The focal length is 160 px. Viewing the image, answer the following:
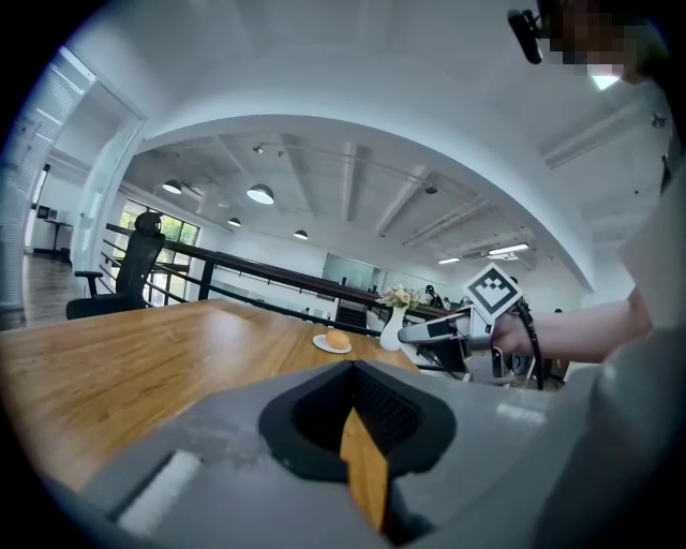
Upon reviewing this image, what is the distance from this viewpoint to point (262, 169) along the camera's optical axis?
3.594 m

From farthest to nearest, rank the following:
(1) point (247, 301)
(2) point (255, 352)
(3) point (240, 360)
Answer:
(1) point (247, 301)
(2) point (255, 352)
(3) point (240, 360)

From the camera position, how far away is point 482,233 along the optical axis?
3751 mm

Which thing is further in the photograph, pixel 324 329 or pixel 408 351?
pixel 408 351

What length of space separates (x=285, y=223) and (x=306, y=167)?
2566 mm

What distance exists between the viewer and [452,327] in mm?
202

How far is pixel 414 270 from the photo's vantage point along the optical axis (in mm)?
5864

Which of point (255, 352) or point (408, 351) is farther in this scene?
point (408, 351)

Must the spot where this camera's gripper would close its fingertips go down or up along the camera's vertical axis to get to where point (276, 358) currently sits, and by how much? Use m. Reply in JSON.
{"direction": "down", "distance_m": 0.184}

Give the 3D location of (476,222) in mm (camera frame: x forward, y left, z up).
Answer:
(3471, -3480, 1462)

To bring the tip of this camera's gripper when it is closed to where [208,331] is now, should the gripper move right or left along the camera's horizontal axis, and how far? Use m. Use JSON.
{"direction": "left", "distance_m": 0.445}

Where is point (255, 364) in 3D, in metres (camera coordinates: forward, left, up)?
(0.364, 0.234, -0.227)

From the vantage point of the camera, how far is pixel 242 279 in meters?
5.606

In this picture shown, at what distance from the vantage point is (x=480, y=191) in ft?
3.716

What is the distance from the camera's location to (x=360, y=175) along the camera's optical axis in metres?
3.461

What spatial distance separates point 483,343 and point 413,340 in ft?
0.322

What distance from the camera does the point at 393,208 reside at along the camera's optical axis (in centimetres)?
423.0

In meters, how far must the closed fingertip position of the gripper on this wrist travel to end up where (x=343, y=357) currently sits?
0.490

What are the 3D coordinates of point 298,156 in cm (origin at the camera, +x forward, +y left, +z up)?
(311.4, 106.2, 278.5)

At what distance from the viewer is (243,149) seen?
279.0cm

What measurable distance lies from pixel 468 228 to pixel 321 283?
4.939 meters

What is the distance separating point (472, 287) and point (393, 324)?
1.869 ft

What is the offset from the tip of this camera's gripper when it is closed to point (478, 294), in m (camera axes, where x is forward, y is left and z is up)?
(0.076, -0.176, 0.030)

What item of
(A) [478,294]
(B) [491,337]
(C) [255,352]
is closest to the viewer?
(B) [491,337]

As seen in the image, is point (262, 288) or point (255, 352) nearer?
point (255, 352)

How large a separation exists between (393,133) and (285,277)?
50.76 inches

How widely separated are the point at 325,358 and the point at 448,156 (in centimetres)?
157.7
